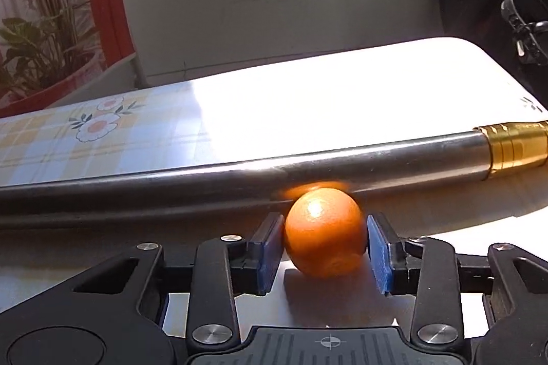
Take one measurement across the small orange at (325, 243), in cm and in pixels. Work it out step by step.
True size ≈ 3.5 cm
Opposite edges: (325, 188), (325, 277)
Apparent size = 277 - 188 = 89 px
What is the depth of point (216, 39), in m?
1.26
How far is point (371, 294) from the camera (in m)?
0.15
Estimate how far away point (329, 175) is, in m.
0.18
